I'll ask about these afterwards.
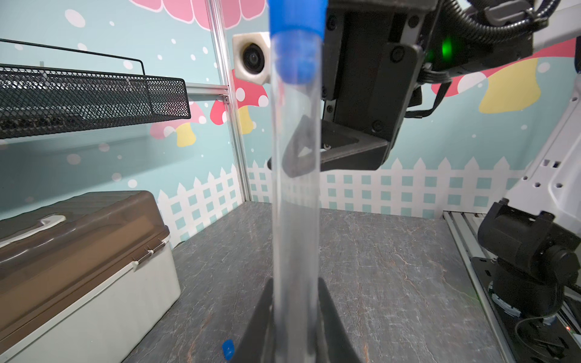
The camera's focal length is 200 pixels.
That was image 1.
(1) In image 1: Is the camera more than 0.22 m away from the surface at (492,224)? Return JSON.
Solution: {"estimate": true}
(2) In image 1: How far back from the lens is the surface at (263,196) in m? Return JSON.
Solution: {"estimate_m": 0.910}
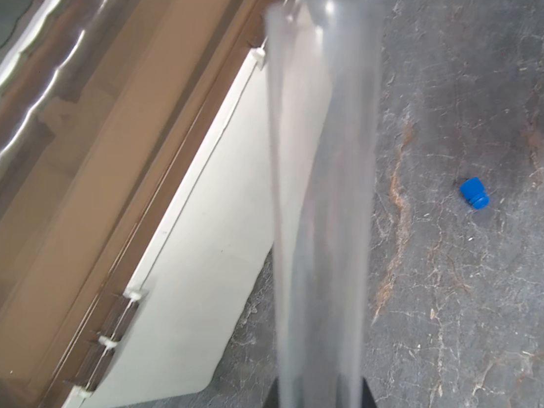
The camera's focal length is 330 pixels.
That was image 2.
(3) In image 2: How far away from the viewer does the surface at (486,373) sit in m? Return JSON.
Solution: {"estimate_m": 0.198}
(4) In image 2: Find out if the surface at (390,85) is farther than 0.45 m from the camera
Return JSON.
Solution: {"estimate": false}
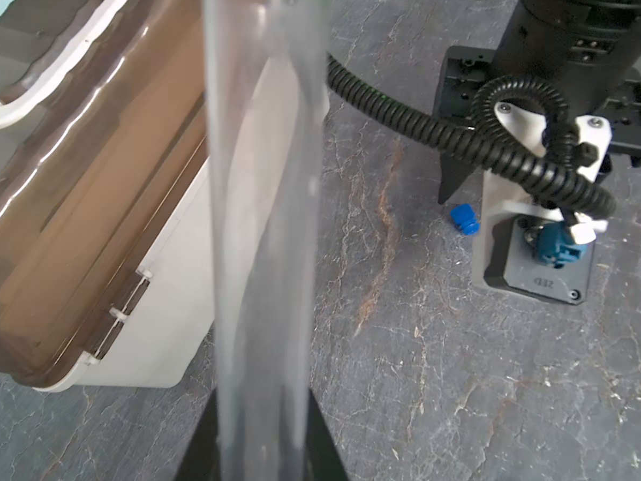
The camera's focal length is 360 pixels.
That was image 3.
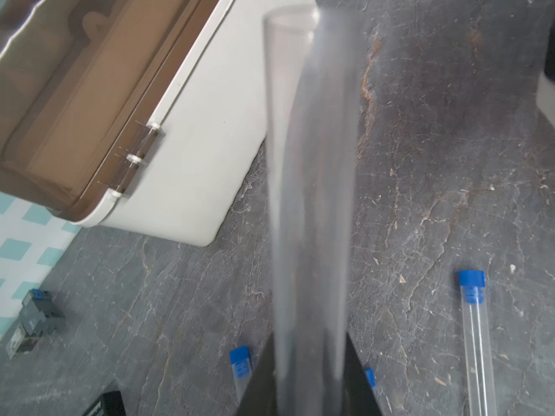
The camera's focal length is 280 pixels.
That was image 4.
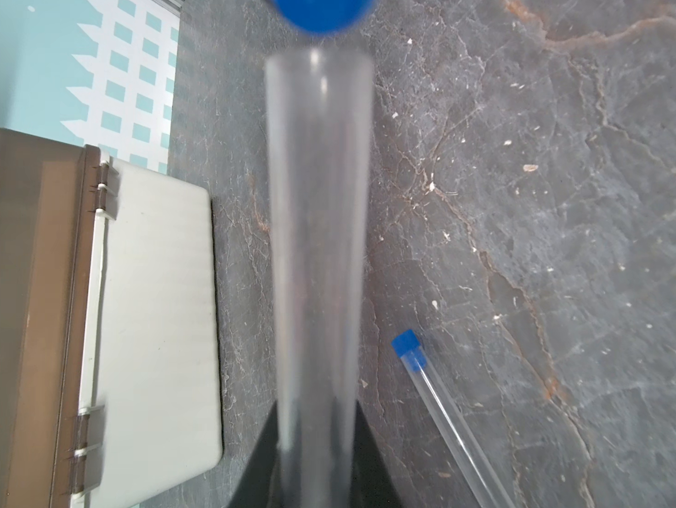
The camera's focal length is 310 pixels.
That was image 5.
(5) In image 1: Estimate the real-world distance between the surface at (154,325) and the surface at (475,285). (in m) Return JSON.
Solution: {"estimate_m": 0.570}
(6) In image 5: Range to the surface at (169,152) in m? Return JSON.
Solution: {"estimate_m": 0.553}
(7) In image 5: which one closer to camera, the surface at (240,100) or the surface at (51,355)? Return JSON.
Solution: {"estimate": "surface at (51,355)"}
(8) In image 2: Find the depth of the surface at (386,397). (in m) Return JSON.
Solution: {"estimate_m": 0.225}
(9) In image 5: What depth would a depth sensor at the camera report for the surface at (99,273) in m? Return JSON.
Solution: {"estimate_m": 0.269}
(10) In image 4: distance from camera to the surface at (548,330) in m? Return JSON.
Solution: {"estimate_m": 0.168}
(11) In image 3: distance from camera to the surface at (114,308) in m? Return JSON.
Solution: {"estimate_m": 0.195}
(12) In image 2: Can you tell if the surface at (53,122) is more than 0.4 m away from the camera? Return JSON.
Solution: {"estimate": false}
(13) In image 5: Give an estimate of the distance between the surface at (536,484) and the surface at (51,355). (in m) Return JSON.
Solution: {"estimate_m": 0.347}
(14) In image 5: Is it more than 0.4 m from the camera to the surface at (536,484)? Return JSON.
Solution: {"estimate": false}
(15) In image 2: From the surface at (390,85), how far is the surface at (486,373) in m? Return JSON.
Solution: {"estimate_m": 0.254}
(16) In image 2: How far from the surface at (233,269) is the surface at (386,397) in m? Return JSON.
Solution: {"estimate_m": 0.147}
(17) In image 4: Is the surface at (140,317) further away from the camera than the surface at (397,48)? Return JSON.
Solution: {"estimate": true}
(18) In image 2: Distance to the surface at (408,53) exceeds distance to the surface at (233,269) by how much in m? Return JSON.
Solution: {"estimate_m": 0.053}
